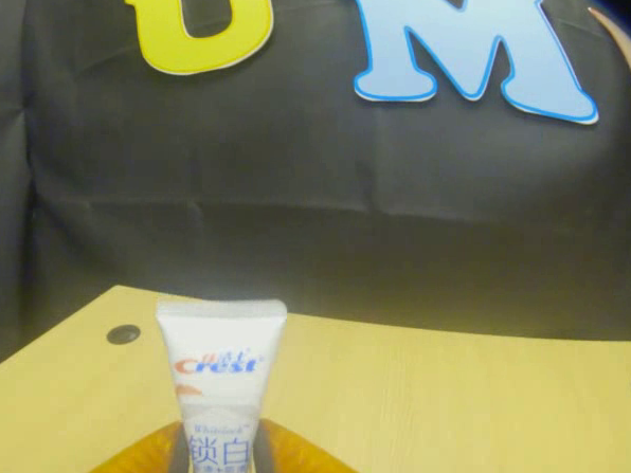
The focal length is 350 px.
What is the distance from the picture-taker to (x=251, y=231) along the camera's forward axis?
558 mm

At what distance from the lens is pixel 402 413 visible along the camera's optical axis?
31.9cm

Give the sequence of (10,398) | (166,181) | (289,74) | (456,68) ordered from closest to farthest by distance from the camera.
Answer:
(10,398) < (456,68) < (289,74) < (166,181)

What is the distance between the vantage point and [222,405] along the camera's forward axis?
0.093 m

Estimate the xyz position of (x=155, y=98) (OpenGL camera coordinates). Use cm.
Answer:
(-26.9, 29.9, -52.9)

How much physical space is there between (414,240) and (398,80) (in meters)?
0.261

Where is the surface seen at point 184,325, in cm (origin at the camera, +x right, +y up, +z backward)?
(-3.7, -2.9, -8.9)

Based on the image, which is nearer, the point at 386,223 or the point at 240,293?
the point at 386,223

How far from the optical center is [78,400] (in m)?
0.276

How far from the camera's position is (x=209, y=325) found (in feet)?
0.296

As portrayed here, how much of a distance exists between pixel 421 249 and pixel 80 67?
0.788 meters

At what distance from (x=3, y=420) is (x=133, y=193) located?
518 mm

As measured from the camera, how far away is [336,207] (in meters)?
0.511

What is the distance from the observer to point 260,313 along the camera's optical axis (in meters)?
0.096

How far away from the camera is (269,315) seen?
0.314 feet

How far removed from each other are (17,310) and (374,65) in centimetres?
100.3

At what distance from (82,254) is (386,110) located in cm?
74.0

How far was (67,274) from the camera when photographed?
0.703 meters

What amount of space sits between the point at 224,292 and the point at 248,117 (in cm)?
35.4

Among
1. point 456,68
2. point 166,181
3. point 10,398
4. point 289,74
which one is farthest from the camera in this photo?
point 166,181

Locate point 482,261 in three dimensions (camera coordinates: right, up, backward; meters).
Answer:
(0.251, -0.032, -0.461)

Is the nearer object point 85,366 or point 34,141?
point 85,366

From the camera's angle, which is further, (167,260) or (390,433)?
(167,260)
